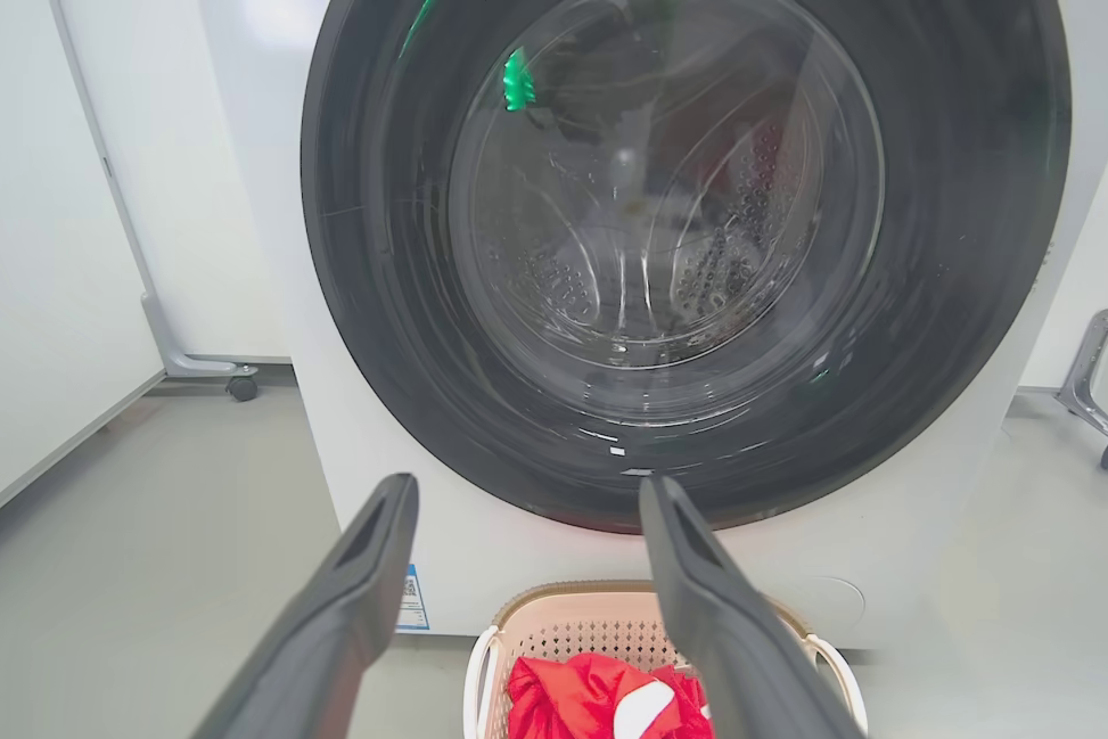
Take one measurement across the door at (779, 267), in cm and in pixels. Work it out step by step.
True size: about 45.1 cm
Edges: (316, 267), (1039, 267)
Size in the image = 1039 - 316 = 723 px
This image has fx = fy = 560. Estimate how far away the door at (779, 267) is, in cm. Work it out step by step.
Distance from the camera = focal length * true size / size in the image = 560 * 45.1 / 723 = 34.9 cm
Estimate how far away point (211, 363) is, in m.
1.169
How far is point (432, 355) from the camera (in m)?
0.408
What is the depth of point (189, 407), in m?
1.144
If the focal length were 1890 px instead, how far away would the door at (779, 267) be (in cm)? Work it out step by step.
Distance from the camera = focal length * true size / size in the image = 1890 * 45.1 / 723 = 117.9 cm
